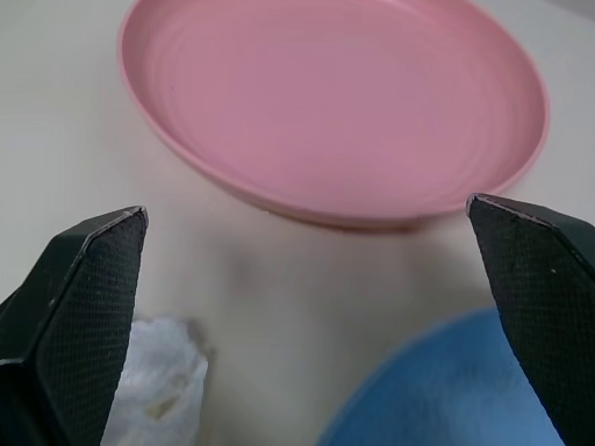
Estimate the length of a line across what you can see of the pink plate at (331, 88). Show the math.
True span ≈ 19.2 cm
Endpoints: (119, 43), (545, 134)
Apparent span = √((545 − 119)² + (134 − 43)²) = 436 px
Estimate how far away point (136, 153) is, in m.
0.19
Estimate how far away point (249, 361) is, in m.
0.14
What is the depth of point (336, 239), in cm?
17.6
